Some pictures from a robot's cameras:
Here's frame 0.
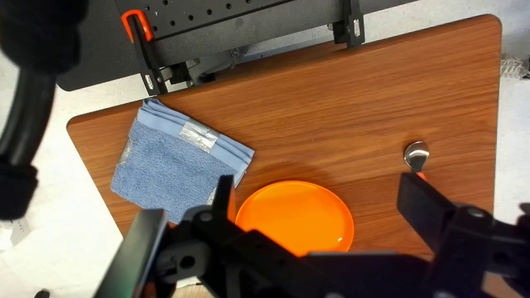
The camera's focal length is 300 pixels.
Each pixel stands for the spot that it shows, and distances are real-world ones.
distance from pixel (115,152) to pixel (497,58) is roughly 0.531 metres
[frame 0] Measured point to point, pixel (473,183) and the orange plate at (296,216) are 0.262 metres apart.
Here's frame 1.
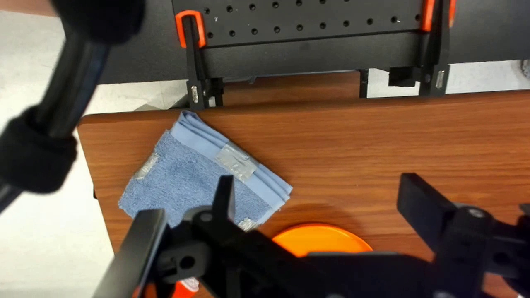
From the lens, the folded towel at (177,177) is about 0.371 metres away.
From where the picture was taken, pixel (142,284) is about 0.084 metres away.
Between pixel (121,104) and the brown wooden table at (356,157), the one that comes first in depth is the brown wooden table at (356,157).
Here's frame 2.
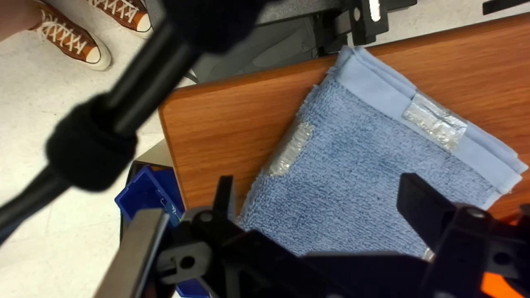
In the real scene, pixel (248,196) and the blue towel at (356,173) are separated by 0.083 metres, point to point.
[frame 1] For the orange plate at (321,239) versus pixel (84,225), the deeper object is pixel (84,225).
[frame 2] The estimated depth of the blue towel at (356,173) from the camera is 0.222 metres.
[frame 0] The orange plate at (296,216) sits 0.481 metres from the camera.
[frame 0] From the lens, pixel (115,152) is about 0.460 metres away.
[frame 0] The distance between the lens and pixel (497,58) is 0.371 metres.
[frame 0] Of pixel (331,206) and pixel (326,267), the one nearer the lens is pixel (326,267).
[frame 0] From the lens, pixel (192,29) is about 0.394 metres away.
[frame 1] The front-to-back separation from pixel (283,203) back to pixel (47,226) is 0.947 metres.
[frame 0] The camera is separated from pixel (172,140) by 0.418 metres.
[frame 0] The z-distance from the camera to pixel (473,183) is 0.440 metres.
